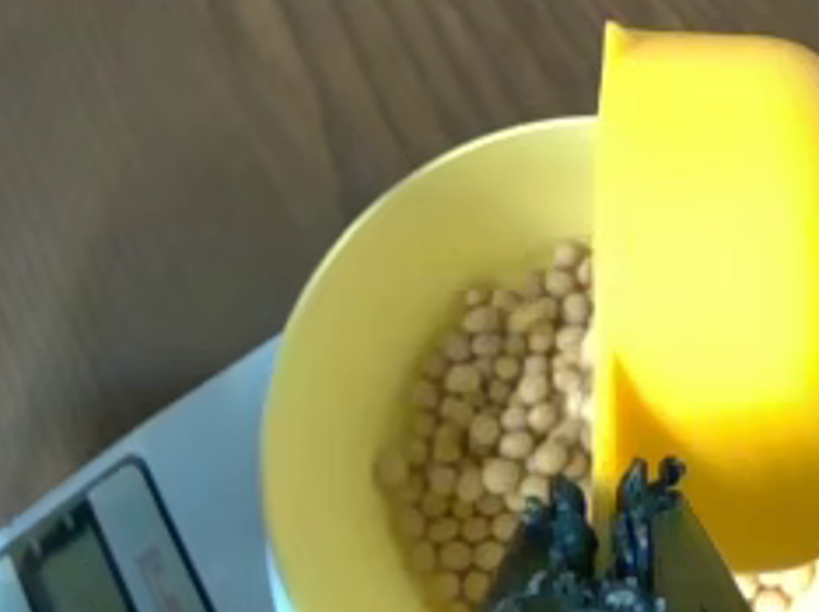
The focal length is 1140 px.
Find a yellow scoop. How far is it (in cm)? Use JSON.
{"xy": [740, 173], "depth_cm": 11.7}
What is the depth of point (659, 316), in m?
0.112
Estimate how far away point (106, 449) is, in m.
0.306
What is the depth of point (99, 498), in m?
0.279
